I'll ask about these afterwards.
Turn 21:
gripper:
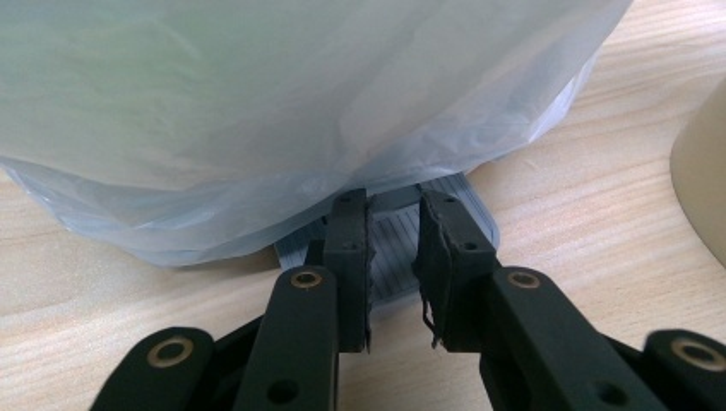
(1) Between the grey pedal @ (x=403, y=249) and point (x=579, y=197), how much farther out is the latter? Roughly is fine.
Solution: 1 inch
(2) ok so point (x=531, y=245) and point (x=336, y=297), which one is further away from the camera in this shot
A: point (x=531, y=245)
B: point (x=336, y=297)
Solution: A
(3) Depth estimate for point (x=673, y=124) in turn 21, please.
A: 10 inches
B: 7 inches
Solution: B
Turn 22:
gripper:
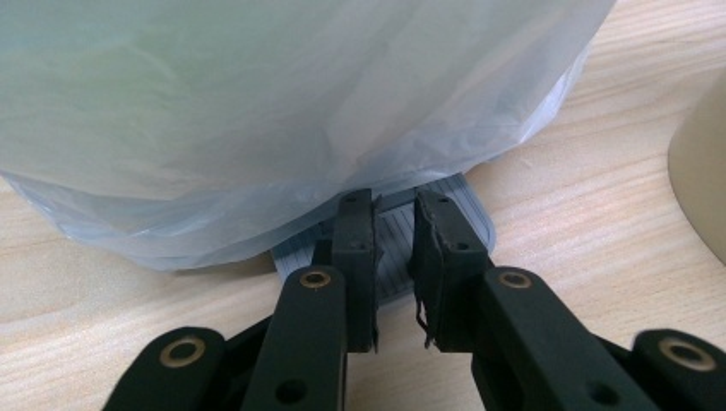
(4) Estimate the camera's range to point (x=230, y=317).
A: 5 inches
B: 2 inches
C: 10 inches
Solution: A
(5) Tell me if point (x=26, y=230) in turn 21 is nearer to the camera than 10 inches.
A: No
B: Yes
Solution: B
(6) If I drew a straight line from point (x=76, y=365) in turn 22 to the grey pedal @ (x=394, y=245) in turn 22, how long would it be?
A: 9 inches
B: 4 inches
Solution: B
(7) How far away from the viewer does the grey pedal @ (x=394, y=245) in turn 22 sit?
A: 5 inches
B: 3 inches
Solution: A
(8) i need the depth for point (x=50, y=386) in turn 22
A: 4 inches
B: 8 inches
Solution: A
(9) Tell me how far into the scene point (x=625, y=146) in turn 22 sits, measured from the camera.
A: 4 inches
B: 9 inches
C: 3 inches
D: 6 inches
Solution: D
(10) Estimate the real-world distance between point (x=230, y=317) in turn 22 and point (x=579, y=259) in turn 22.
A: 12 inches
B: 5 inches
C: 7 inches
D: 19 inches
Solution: B
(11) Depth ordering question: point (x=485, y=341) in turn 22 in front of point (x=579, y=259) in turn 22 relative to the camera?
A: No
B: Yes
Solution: B
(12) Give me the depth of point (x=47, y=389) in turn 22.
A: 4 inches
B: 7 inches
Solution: A
